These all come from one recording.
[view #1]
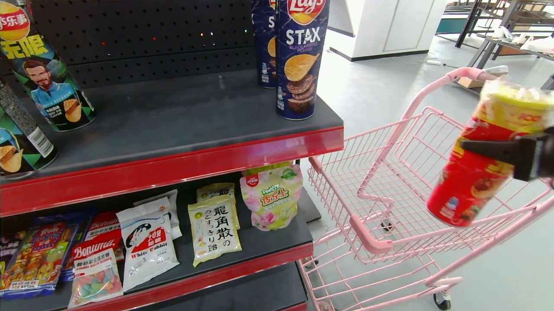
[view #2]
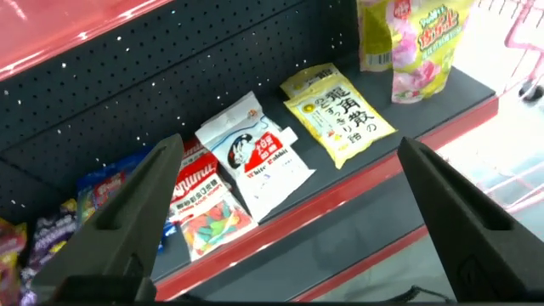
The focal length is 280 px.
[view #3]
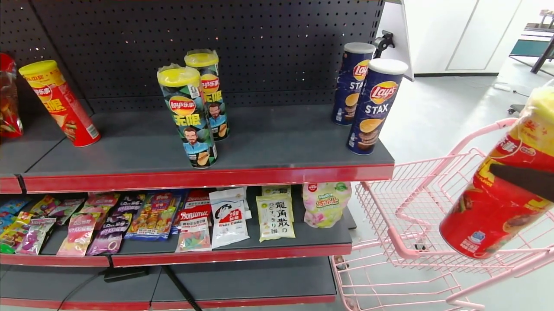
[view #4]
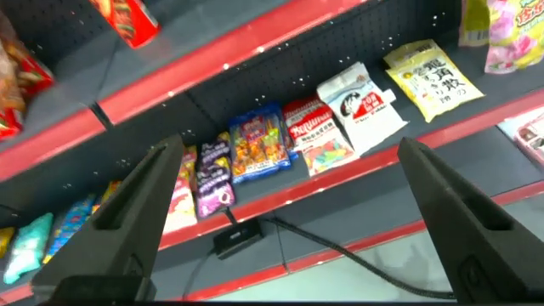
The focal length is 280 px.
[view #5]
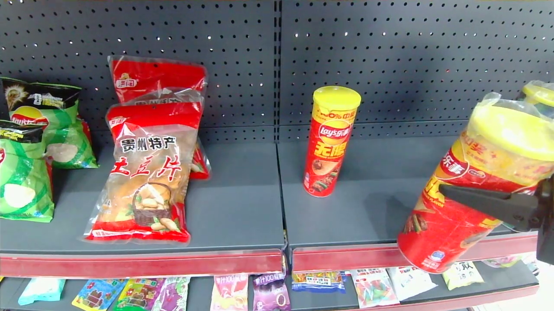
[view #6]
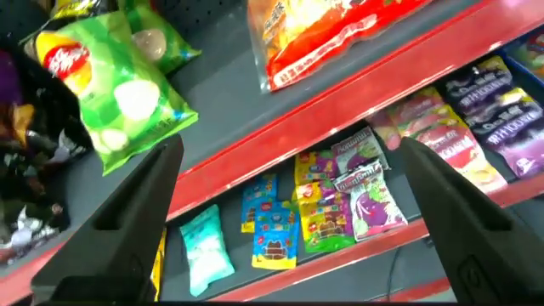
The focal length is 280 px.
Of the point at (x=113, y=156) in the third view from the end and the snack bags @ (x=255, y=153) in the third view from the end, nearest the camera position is the snack bags @ (x=255, y=153) in the third view from the end.
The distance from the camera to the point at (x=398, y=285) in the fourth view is 36.2 in.
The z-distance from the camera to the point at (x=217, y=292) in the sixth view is 26.8 in.
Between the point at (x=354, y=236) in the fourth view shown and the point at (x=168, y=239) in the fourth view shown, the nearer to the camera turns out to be the point at (x=168, y=239) in the fourth view shown.
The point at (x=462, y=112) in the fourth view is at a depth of 25.0 in.
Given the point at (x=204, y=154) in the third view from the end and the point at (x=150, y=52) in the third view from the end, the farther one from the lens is the point at (x=204, y=154) in the third view from the end.
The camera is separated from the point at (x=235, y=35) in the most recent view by 15.6 in.
